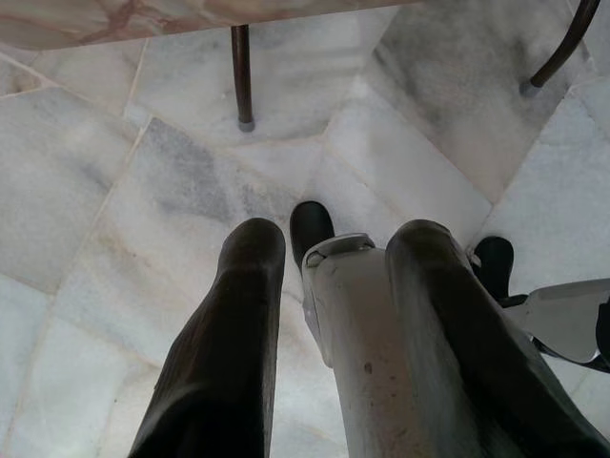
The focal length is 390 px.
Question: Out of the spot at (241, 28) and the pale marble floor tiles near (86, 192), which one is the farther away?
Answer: pale marble floor tiles near (86, 192)

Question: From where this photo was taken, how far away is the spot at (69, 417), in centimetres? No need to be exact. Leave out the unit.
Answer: 68

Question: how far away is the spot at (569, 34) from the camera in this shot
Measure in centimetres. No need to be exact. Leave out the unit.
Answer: 54

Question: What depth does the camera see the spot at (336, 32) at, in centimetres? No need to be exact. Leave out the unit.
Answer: 62

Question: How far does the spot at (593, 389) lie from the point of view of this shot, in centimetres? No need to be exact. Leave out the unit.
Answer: 73

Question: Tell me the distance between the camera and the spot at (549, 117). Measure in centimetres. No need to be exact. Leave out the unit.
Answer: 66

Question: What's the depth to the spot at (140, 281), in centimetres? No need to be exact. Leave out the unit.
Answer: 65

